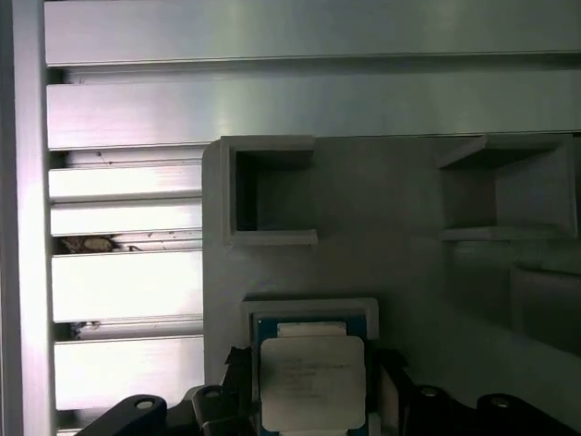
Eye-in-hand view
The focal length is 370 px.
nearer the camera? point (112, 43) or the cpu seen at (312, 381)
cpu seen at (312, 381)
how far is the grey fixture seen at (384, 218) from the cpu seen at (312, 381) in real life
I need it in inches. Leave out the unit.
3.0
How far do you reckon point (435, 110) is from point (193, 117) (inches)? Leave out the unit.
4.5
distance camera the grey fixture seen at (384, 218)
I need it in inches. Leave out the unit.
6.5
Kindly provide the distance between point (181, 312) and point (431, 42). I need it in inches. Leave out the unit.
6.9
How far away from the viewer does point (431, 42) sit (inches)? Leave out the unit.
7.0
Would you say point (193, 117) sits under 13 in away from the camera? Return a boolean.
True
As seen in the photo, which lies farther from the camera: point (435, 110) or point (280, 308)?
point (435, 110)
